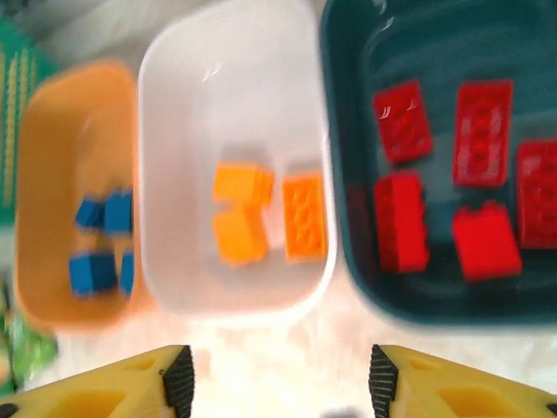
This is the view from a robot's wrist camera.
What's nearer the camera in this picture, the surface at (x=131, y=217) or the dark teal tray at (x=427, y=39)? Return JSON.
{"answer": "dark teal tray at (x=427, y=39)"}
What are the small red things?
They are red toy building bricks.
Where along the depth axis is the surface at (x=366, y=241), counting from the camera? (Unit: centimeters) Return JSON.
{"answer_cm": 26.6}
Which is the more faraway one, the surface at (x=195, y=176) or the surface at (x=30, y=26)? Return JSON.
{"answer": "surface at (x=30, y=26)"}
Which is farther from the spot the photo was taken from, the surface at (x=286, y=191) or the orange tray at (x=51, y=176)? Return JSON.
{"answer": "orange tray at (x=51, y=176)"}
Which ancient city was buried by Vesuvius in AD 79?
Pompeii
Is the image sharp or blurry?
Somewhat blurry
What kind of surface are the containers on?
They are on a pale, light-coloured surface.
